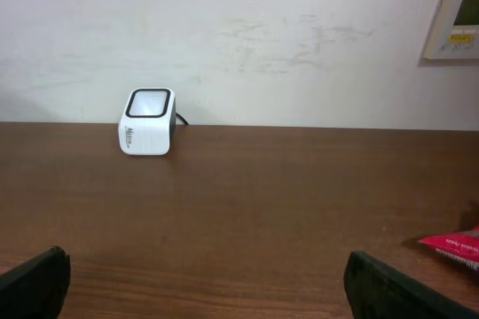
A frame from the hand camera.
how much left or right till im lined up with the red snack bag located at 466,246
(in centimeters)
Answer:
right 24.8 cm
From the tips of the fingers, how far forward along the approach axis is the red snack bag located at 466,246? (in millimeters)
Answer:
143 mm
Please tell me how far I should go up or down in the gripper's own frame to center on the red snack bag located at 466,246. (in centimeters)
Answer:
down 11.9 cm
